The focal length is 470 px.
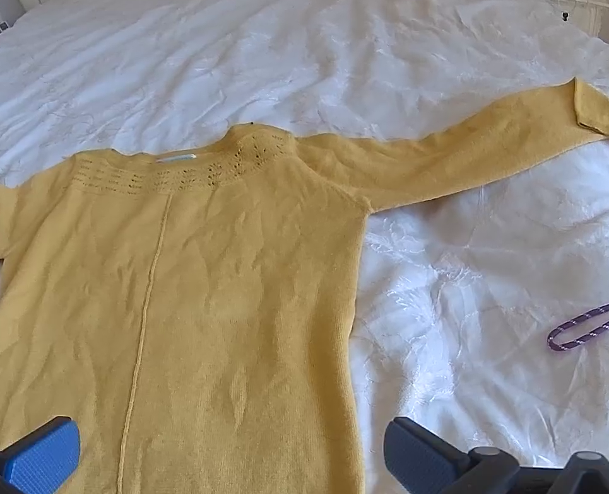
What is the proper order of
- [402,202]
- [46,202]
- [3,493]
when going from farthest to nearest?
1. [46,202]
2. [402,202]
3. [3,493]

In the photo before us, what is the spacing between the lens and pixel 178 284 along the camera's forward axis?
425mm

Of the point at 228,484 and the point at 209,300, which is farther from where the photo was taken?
the point at 209,300

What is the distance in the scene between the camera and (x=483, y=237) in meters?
0.445

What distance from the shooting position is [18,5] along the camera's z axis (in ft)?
5.316

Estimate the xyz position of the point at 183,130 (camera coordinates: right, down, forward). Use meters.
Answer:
(-0.164, -0.166, 0.631)

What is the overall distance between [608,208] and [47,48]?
1.211 m

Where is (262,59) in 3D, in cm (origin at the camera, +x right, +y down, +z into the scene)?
(-6.5, -33.7, 79.5)

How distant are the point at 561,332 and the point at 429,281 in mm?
128

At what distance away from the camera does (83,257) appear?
0.466 metres

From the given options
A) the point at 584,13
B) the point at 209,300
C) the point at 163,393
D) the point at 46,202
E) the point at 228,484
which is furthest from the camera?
the point at 584,13

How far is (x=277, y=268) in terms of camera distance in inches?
17.00

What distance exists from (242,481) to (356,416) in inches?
3.68

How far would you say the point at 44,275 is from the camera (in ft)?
1.487

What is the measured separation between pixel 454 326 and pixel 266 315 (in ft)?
0.524

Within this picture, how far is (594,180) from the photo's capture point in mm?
430

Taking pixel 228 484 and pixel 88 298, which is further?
pixel 88 298

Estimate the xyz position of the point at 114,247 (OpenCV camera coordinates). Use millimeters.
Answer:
(-198, -2, 467)

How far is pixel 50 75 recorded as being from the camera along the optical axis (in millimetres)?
857

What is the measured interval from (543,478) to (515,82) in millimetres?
679

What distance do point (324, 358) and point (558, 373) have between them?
0.190m

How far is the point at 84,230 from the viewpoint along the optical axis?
0.494 meters

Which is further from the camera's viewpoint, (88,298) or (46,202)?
(46,202)
